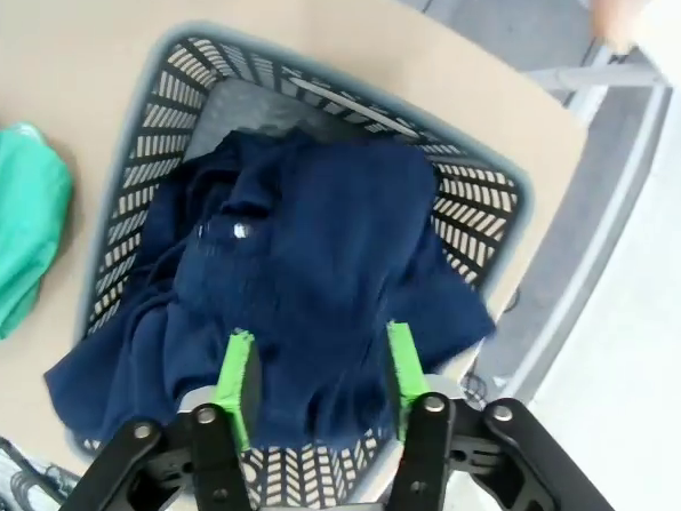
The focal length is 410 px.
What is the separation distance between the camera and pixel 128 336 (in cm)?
20.9

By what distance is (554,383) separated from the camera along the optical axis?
137.2 centimetres

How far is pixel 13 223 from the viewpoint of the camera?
25.3cm

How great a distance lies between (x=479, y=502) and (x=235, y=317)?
5.013 ft

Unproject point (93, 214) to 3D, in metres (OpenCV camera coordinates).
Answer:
(-0.209, -0.036, 0.310)

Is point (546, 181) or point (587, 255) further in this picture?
point (587, 255)

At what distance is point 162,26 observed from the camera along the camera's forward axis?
27.3 cm

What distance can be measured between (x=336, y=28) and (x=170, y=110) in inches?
5.81

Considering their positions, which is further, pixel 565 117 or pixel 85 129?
pixel 565 117

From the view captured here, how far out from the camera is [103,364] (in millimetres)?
210

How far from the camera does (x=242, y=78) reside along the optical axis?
282 millimetres

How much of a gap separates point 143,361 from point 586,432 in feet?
4.657

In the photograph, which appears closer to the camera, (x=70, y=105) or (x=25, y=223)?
(x=25, y=223)

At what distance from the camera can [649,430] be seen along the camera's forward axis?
910 millimetres

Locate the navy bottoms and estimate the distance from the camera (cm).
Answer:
(311,234), 17.7 cm

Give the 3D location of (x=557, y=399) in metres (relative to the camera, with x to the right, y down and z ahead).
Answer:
(0.795, 0.521, 1.322)

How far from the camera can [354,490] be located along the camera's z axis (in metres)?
0.279

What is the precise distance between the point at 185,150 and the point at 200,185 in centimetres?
5.7
